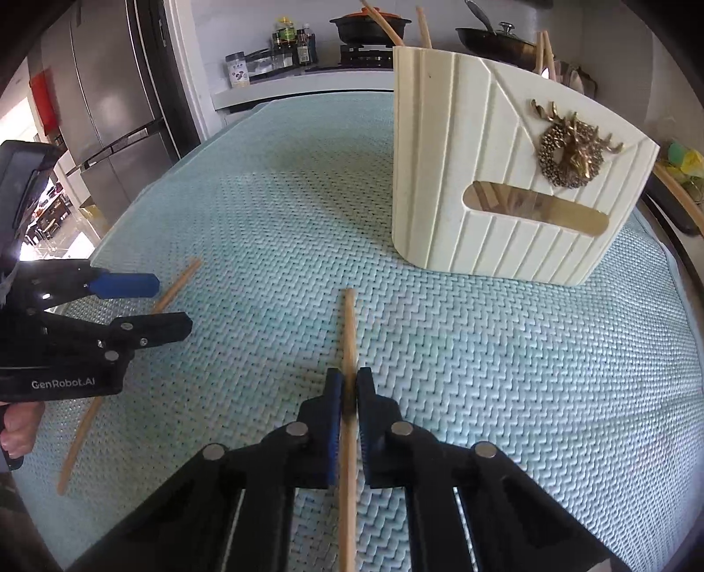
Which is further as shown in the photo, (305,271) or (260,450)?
(305,271)

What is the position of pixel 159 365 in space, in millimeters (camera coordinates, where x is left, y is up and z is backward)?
(118, -39, -137)

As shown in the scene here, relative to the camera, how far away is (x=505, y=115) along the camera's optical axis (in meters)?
0.07

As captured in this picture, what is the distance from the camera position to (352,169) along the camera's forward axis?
0.24m

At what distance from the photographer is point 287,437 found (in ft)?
0.24

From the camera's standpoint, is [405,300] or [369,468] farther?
[405,300]

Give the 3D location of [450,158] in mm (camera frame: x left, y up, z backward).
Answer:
(-44, 63, -98)

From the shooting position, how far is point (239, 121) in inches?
17.10

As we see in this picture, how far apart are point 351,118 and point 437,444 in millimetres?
440

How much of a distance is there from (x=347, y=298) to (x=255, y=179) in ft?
0.61

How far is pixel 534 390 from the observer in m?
0.11

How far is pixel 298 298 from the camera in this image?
0.16 m

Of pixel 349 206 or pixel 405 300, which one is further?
pixel 349 206

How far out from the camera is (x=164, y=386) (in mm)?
130

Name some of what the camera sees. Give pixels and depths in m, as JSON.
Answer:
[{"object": "holder", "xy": [444, 175], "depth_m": 0.107}, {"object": "wooden chopstick", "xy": [348, 335], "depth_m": 0.138}]

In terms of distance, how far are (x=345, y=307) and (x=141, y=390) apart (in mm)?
140

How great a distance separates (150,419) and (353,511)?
0.403 feet

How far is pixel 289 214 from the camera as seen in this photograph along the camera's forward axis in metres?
0.21
